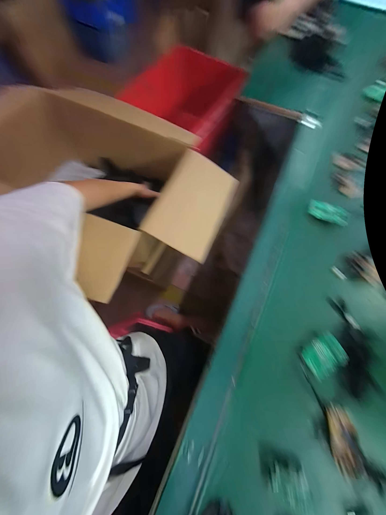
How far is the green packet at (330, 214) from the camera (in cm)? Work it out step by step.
Edges: (307, 206), (348, 220)
Physical span ≈ 11.5 cm
Span in the image = √((348 − 307)² + (220 − 206)²) = 43 px
Focal length ≈ 170 px
Distance from the camera = focal length × physical span ÷ span in the image = 170 × 11.5 ÷ 43 = 45.5 cm
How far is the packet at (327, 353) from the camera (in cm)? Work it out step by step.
Edges: (307, 368), (340, 344)
Physical span ≈ 8.6 cm
Span in the image = √((340 − 307)² + (368 − 344)²) = 41 px
Distance from the camera = focal length × physical span ÷ span in the image = 170 × 8.6 ÷ 41 = 35.7 cm
